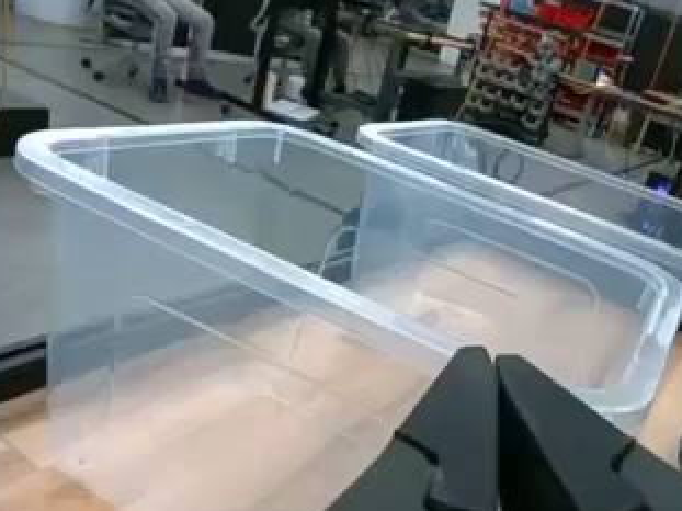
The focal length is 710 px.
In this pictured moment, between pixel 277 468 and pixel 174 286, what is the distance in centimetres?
7.5

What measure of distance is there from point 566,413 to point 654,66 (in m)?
4.072

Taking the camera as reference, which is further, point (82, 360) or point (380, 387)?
point (82, 360)

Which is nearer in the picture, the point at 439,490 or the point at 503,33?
the point at 439,490

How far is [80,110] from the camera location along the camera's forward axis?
3.055m

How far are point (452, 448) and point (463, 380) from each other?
0.021 meters

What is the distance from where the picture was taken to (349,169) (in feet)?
1.331

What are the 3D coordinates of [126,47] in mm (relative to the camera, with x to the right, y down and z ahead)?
(-1139, -1124, 4011)

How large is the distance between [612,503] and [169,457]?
0.252 meters

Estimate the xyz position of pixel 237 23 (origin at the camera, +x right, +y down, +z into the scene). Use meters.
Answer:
(-0.552, -1.283, 4.027)

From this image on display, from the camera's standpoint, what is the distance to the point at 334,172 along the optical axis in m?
0.407

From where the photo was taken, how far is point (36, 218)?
2.271m

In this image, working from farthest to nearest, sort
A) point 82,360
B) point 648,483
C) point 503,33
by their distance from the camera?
point 503,33, point 82,360, point 648,483

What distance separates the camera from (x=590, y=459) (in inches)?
2.69

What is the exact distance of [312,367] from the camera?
0.244 metres

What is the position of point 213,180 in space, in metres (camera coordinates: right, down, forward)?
(-0.063, -0.038, 0.371)

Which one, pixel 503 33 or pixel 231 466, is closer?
pixel 231 466

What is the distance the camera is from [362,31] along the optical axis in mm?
3580

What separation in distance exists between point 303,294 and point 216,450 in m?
0.087

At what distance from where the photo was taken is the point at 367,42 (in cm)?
370.6

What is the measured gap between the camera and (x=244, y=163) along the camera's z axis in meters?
0.384

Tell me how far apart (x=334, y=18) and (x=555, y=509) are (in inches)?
139.59

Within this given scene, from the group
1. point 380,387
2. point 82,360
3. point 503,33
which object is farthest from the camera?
point 503,33
